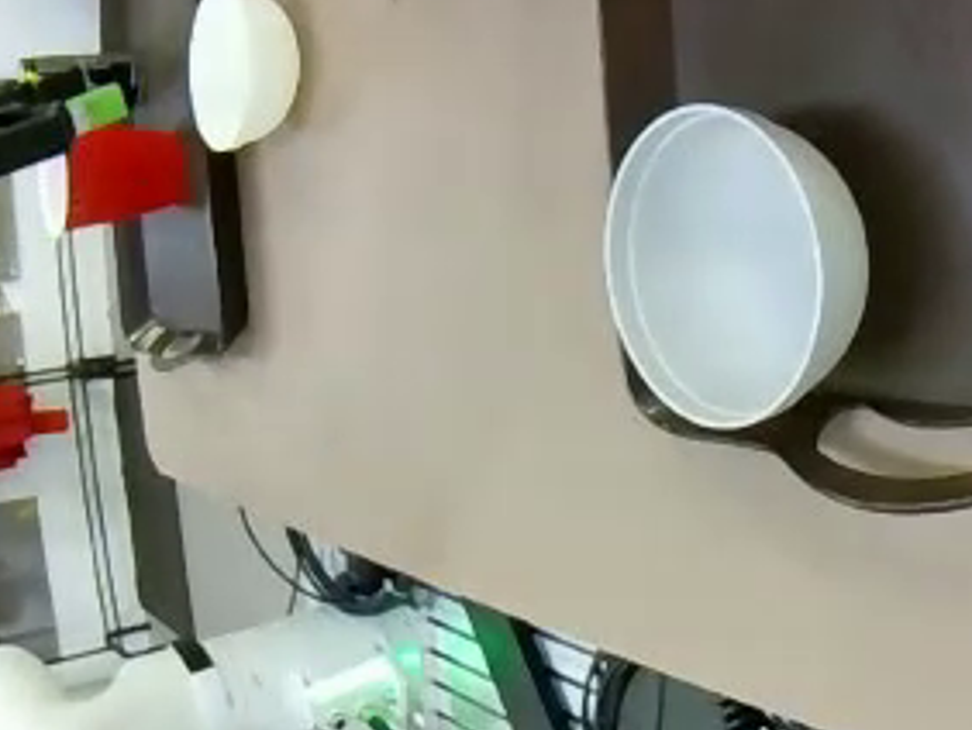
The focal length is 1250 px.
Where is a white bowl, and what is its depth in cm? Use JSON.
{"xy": [732, 225], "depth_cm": 47.6}
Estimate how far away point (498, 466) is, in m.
0.67
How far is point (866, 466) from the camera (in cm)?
44.7
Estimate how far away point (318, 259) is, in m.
0.80
